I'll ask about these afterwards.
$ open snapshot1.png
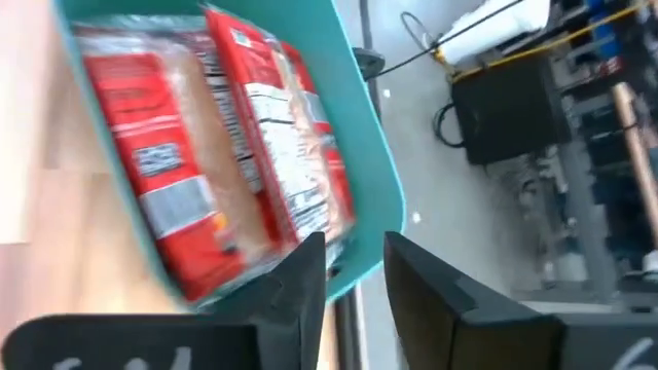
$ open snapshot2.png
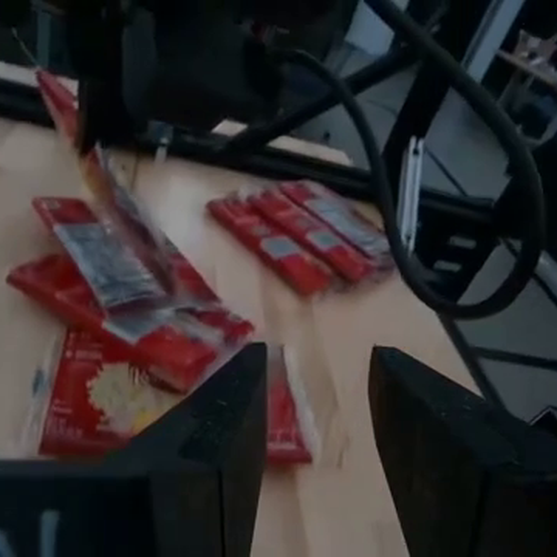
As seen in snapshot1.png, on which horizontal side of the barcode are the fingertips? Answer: Right.
